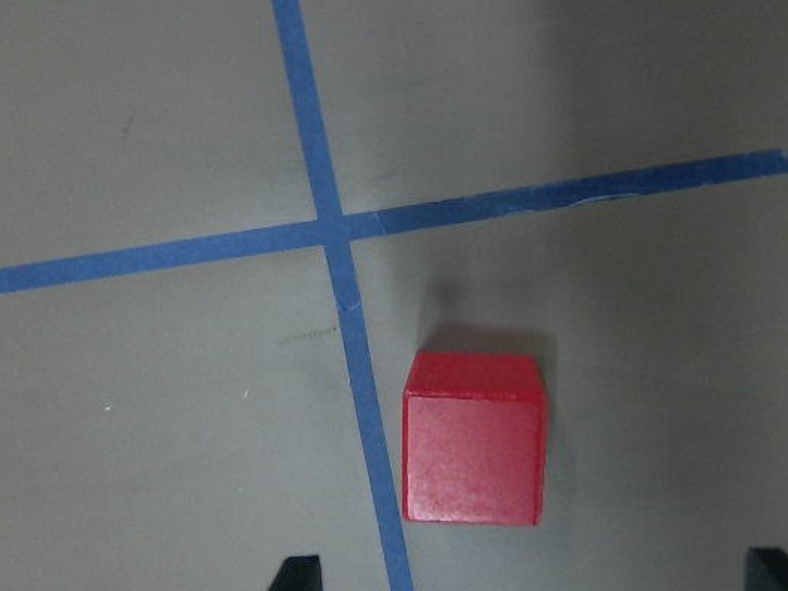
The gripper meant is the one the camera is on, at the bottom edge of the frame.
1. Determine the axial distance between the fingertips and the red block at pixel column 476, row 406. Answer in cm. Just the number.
7.7
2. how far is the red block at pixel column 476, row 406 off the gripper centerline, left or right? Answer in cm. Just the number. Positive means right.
-1.3
